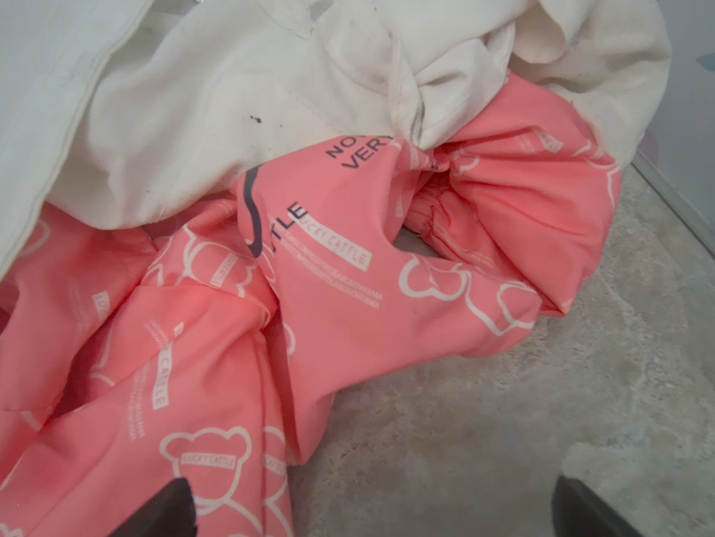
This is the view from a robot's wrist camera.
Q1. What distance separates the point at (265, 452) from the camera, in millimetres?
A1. 150mm or so.

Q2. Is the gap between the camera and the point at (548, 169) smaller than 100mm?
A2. No.

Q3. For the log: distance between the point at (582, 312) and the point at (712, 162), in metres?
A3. Roughly 0.204m.

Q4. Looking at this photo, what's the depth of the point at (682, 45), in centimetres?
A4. 31.1cm, roughly.

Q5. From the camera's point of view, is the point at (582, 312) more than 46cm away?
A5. No.

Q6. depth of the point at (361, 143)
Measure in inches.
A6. About 6.0in from the camera.

